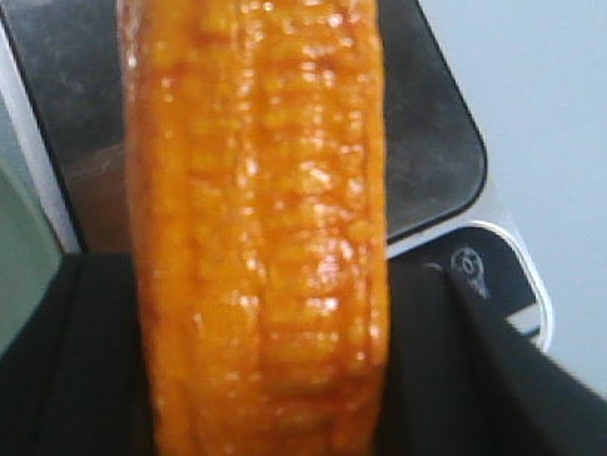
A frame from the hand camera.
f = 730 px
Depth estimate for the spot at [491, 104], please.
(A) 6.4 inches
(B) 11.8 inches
(B)
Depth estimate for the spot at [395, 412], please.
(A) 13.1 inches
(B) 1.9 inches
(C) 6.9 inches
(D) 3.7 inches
(D)
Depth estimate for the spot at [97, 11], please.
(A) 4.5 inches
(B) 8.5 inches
(B)
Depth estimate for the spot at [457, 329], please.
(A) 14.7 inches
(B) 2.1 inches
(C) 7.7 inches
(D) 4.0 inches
(D)
